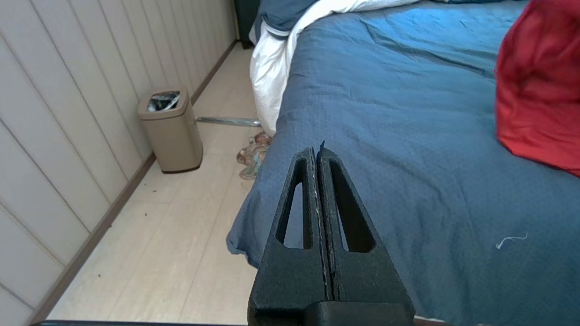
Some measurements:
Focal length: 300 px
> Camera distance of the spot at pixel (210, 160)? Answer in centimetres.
The depth is 113.4 centimetres.
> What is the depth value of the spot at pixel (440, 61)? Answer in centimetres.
Depth: 57.3 centimetres.
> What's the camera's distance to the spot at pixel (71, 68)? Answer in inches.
It's about 30.2 inches away.
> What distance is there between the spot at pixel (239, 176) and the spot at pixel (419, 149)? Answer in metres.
Roughly 0.764 metres in a straight line.
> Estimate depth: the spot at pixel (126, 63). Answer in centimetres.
97.0 centimetres from the camera.
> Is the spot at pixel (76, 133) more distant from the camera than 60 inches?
No
